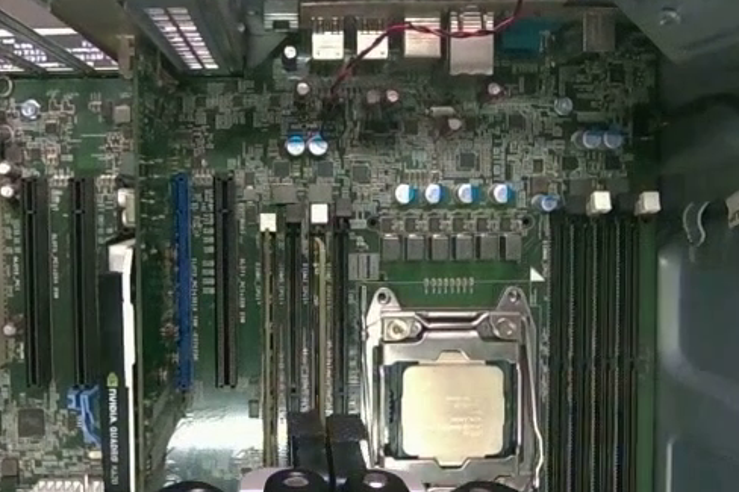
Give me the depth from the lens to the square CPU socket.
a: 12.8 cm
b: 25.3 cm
b
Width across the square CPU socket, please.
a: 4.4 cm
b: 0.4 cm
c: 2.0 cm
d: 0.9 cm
a
